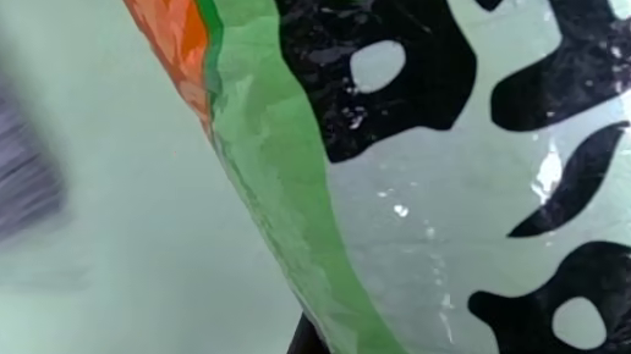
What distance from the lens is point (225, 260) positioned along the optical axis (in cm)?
30.1

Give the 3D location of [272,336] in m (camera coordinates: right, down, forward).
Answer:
(-0.015, 0.059, 0.296)

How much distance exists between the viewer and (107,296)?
29.5cm

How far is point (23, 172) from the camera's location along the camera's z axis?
0.892 feet

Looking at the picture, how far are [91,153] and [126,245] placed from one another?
3.7cm

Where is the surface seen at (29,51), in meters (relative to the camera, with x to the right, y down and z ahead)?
(-0.105, -0.047, 0.314)

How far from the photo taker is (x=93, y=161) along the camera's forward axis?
1.003 ft

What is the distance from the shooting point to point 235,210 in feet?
1.00

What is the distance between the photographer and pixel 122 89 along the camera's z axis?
0.31 meters

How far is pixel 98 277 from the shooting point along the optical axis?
11.67 inches

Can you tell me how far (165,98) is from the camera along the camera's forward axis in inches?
12.34

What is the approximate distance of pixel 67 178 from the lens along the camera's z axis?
0.30 meters

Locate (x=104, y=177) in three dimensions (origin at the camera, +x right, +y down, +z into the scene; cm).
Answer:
(-7.6, 0.0, 30.5)
